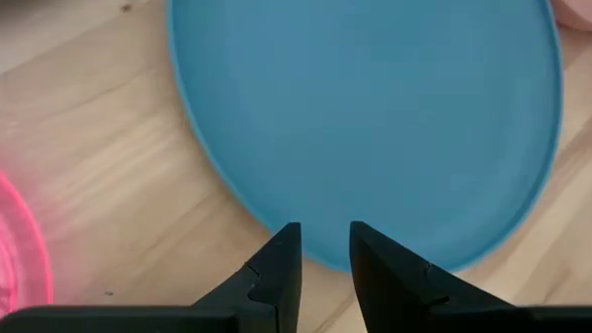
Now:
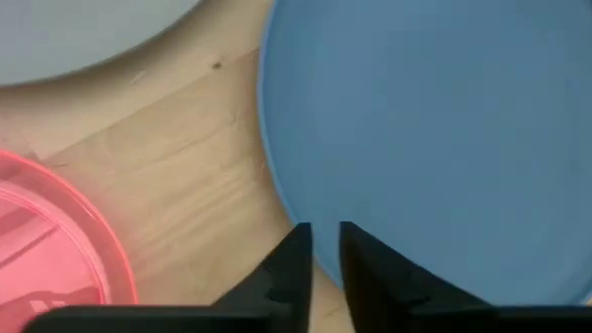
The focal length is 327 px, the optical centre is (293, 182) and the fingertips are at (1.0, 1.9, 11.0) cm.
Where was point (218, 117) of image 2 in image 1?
[132, 63]
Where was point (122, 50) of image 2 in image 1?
out of view
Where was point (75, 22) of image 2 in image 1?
out of view
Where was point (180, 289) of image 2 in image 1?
[103, 246]
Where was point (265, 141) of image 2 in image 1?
[183, 95]
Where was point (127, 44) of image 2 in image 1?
out of view
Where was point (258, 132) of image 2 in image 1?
[174, 83]
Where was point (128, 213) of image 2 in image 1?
[36, 167]
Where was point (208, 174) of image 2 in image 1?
[125, 124]
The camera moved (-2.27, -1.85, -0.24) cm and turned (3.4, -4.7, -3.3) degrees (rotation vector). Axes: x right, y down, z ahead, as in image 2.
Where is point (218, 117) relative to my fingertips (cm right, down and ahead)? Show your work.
In image 1: (132, 63)
Lens distortion: small
With the camera's turn undone = (132, 63) rotated by (-3.4, 4.7, 3.3) degrees = (173, 80)
Disparity in x = 173 - 218 = -45 px
Pixels from centre = 173 - 293 = -120 px
Depth = (focal length × move right - pixels from centre × move ahead) / disparity = (327 × (-2.27) - (-120) × (-0.24)) / (-45) = (-742.29 - 28.8) / (-45) = -771.09 / (-45) = 17.1 cm
Right of the camera = (x - centre x) × depth / focal length = (218 - 293) × 17.1 / 327 = -3.9 cm
Down from the camera = (y - centre y) × depth / focal length = (117 - 182) × 17.1 / 327 = -3.4 cm
Offset = (right, down, depth) - fingertips = (-3.9, -3.4, 17.1) - (1.0, 1.9, 11.0) = (-4.9, -5.3, 6.1) cm
Between the fingers? no
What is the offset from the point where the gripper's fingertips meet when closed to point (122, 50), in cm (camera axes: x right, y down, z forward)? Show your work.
In image 1: out of view, so can't triangulate
Estimated depth ≈ 14.6 cm
Right of the camera = (x - centre x) × depth / focal length = (122 - 293) × 14.6 / 327 = -7.6 cm
Down from the camera = (y - centre y) × depth / focal length = (50 - 182) × 14.6 / 327 = -5.9 cm
Offset = (right, down, depth) - fingertips = (-7.6, -5.9, 14.6) - (1.0, 1.9, 11.0) = (-8.6, -7.8, 3.6) cm
Between the fingers? no
